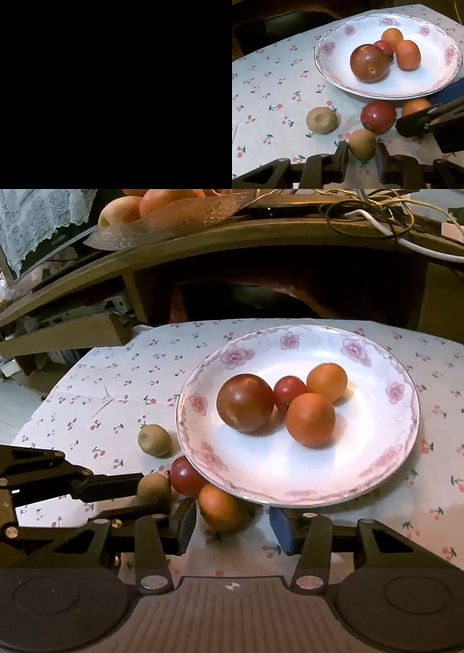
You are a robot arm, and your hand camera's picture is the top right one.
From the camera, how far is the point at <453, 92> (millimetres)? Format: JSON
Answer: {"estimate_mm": 153}
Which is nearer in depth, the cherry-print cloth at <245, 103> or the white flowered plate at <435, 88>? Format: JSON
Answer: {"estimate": "white flowered plate"}
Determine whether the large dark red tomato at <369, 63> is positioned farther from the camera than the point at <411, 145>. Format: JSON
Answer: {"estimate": true}
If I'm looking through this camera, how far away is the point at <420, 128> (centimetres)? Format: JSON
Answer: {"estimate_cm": 13.7}
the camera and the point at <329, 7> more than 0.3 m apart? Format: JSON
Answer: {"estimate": true}
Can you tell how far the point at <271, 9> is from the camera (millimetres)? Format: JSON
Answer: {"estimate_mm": 343}
